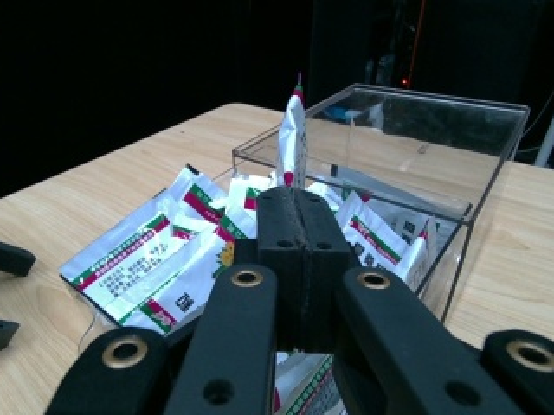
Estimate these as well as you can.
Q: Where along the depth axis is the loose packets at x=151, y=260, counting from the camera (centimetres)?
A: About 19.9 centimetres.
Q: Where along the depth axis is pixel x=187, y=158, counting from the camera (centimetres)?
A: About 50.4 centimetres.
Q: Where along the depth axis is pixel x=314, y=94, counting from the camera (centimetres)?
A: About 148.1 centimetres.
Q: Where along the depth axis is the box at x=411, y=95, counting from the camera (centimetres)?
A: About 34.8 centimetres.
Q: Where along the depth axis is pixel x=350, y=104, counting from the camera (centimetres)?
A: About 37.3 centimetres.
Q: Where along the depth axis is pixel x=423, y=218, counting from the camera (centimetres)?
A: About 22.1 centimetres.
